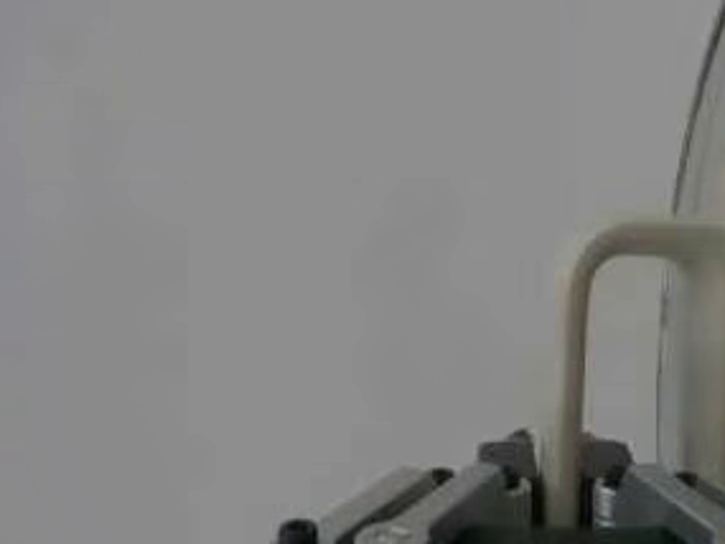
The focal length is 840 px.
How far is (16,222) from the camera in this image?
55.9cm

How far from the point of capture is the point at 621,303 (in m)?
0.509

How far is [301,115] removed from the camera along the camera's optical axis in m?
0.541

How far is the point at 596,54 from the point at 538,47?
0.037 m

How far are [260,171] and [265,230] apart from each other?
3.7 cm

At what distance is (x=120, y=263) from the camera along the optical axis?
1.838 ft

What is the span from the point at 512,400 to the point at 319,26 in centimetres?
26.1

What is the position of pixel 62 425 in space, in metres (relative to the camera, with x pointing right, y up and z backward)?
(-0.181, -0.094, -0.561)

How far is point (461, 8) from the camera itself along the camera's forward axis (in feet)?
1.691

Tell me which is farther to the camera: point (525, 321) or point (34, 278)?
point (34, 278)

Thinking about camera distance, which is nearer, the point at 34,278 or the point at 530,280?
the point at 530,280

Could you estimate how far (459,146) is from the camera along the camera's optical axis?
1.726 feet

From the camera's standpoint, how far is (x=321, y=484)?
0.534m

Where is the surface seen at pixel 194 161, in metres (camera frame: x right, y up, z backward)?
(-0.103, 0.070, -0.554)

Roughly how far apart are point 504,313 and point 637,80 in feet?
0.554

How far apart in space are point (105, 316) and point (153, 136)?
0.383 feet

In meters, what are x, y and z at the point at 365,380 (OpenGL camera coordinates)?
(0.004, -0.067, -0.533)

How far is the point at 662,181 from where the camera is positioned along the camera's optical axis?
0.500 meters

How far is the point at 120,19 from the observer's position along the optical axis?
0.541 metres

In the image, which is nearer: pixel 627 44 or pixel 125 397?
pixel 627 44

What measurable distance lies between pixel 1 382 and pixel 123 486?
9.9 cm
